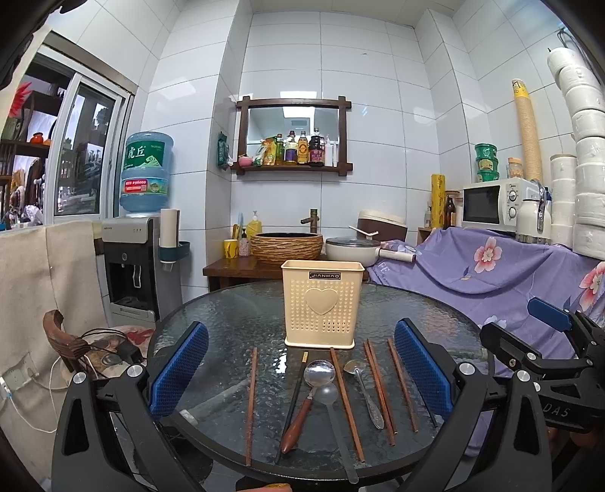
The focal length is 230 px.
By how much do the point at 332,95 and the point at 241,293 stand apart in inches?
57.29

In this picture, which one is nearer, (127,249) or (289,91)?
(127,249)

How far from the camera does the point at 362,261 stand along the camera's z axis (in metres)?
1.07

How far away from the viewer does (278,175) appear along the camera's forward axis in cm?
144.9

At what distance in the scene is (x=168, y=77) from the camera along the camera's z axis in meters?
0.94

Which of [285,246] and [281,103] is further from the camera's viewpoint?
[281,103]

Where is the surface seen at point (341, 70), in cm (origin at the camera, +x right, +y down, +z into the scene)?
(29.1, -136.7, 131.3)

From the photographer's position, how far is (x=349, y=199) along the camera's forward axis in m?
1.47

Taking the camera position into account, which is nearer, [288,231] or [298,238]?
[298,238]

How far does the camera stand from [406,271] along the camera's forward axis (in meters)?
1.00

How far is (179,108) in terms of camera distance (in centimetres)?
98.4

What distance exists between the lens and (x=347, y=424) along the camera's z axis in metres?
0.23

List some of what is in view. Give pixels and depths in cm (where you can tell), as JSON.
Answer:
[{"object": "cream perforated plastic utensil holder", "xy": [321, 307], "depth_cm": 40.2}, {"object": "blue water jug", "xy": [145, 172]}]

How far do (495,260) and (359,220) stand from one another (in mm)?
824

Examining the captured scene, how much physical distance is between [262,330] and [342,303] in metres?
0.20

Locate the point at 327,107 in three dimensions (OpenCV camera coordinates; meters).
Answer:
(0.174, -1.005, 1.356)

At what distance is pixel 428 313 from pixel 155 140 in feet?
4.15

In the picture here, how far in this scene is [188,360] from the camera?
0.09m
